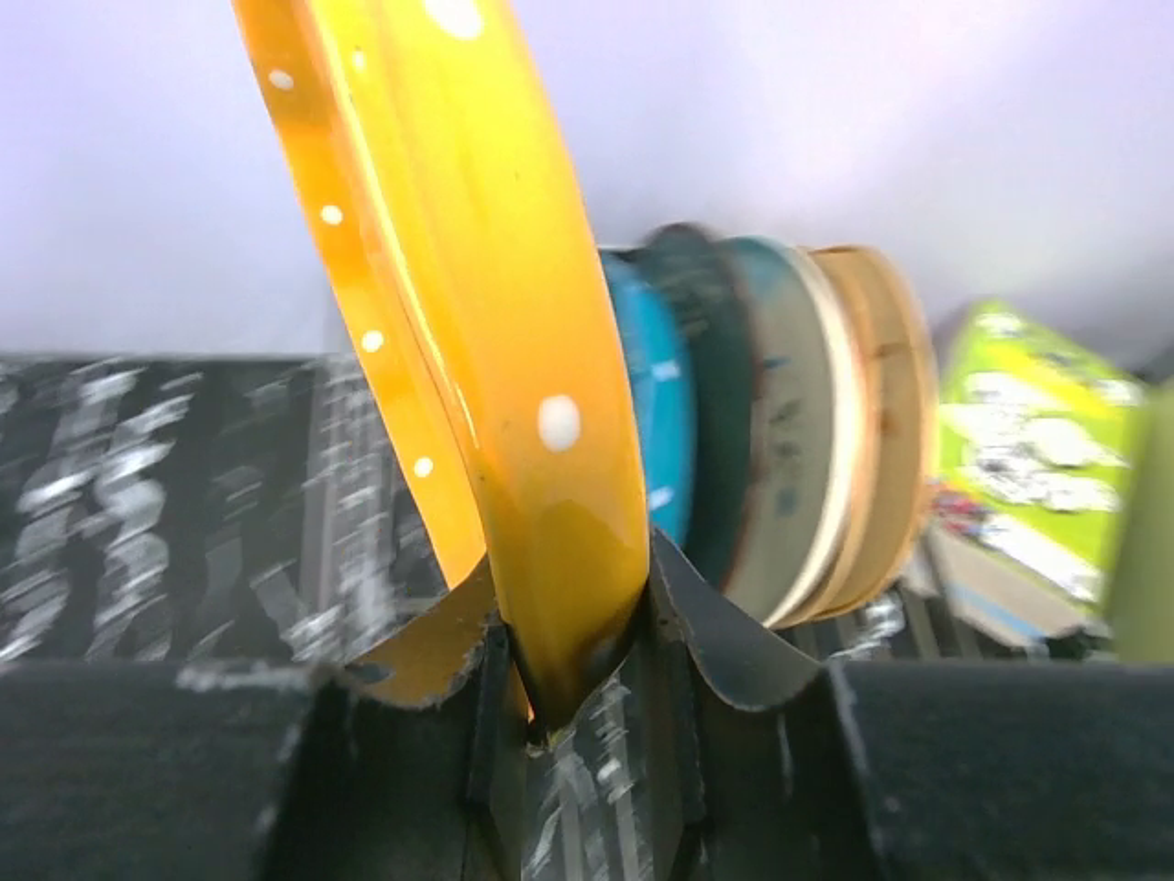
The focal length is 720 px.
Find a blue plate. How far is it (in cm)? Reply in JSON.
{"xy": [657, 366], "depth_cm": 29.2}
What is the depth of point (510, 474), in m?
0.09
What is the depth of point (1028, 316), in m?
0.55
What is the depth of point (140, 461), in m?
0.45
